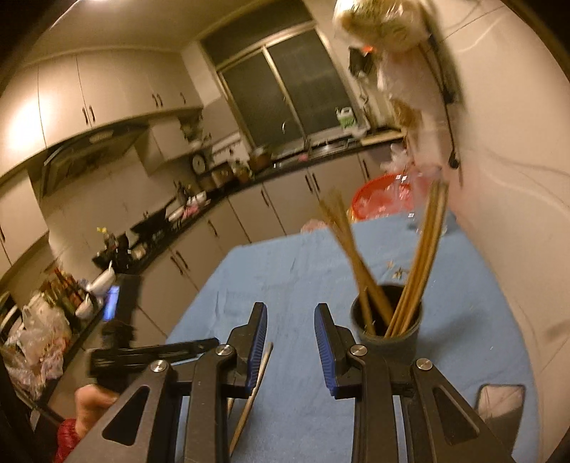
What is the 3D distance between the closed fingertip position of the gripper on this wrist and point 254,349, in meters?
0.047

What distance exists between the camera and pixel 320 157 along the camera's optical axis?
139.2 centimetres

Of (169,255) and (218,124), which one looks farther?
(218,124)

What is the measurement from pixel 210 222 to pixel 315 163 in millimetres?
865

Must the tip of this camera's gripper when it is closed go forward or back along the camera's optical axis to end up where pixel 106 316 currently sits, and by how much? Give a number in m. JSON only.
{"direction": "forward", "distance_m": 0.024}

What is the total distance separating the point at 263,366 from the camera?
315mm

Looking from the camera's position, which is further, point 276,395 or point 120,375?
point 276,395

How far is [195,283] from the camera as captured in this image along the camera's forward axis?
4.307 feet

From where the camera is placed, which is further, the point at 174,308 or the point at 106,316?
the point at 174,308

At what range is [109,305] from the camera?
0.162 m

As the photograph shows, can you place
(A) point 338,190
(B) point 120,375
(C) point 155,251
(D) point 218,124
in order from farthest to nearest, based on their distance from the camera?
(D) point 218,124 → (A) point 338,190 → (C) point 155,251 → (B) point 120,375

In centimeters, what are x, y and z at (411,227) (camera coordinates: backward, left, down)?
(-47.5, -30.4, -6.1)

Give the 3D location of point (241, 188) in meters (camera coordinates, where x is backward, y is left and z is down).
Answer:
(-1.683, 0.367, -0.509)

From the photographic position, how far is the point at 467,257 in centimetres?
31.8

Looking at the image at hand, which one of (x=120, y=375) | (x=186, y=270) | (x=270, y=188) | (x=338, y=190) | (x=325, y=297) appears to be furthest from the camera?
(x=270, y=188)

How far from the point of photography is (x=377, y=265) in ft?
1.360

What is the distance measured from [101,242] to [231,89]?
185.7 centimetres

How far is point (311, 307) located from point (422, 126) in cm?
88.3

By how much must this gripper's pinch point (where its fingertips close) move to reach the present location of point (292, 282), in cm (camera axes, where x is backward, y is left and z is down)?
(-35.0, -0.9, 3.2)

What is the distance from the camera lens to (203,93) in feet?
5.613

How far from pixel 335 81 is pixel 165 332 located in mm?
2346

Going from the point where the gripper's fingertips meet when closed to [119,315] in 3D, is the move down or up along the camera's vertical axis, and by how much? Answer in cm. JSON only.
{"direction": "down", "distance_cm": 2.7}

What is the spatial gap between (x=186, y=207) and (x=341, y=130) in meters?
1.525

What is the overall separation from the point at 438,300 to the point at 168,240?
131.9cm

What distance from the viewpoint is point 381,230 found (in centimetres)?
51.4

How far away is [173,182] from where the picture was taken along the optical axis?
1.851m

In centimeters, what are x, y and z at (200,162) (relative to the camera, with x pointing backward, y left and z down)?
(-203.2, 91.6, -93.0)
